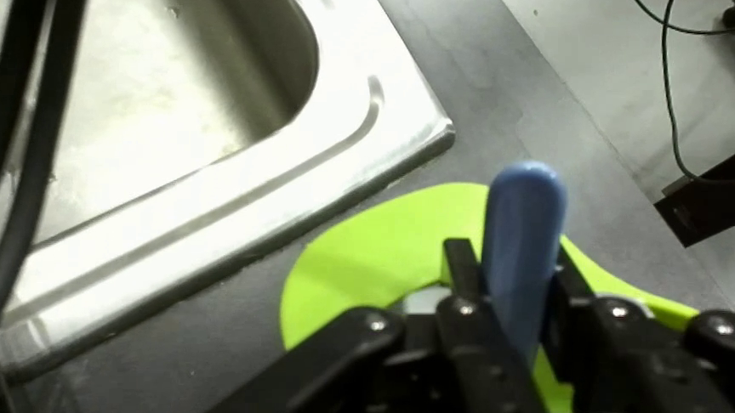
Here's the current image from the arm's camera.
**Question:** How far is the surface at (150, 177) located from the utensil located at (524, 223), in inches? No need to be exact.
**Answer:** 12

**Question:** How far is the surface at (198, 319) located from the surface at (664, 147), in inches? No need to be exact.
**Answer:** 52

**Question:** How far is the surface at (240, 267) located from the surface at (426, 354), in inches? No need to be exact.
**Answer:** 6

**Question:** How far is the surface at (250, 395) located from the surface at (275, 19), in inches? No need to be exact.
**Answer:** 11

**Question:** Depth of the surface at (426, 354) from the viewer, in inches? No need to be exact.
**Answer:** 5

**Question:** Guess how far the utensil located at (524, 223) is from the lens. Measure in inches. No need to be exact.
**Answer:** 6

